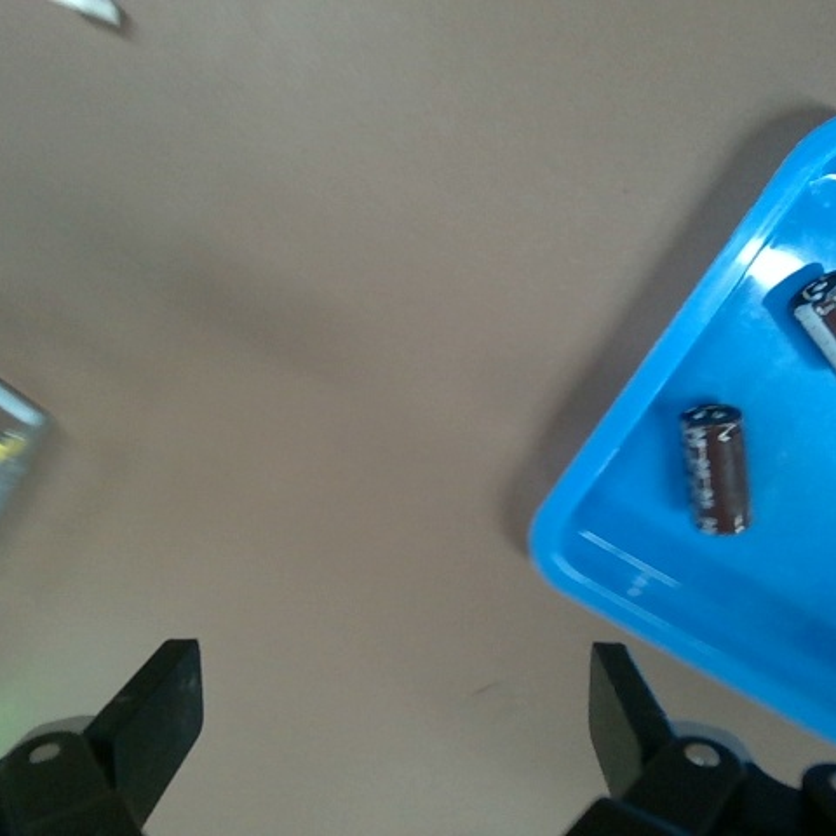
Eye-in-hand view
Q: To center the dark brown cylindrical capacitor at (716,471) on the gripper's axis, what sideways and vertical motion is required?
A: 0.144 metres right, then 0.026 metres up
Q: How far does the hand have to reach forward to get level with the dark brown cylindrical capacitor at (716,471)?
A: 0.163 metres
